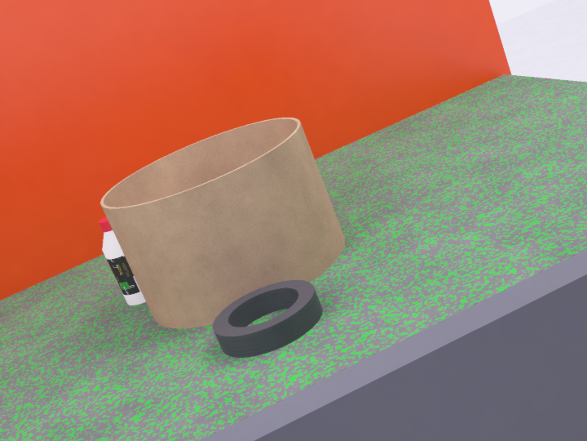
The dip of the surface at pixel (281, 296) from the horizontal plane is 90 deg.
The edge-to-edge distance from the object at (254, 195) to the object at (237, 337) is 5mm.
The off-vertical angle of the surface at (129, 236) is 0 deg.
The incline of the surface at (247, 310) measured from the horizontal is 90 deg.
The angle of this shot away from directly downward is 73 deg.
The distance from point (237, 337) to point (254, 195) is 160mm.
